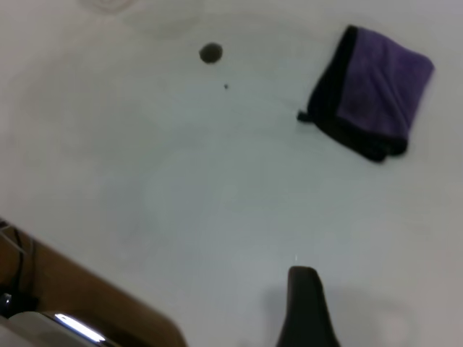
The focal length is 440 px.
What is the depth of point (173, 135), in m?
0.49
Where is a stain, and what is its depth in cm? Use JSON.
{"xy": [211, 53], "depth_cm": 51.2}
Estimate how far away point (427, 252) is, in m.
0.44
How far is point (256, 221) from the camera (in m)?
0.46
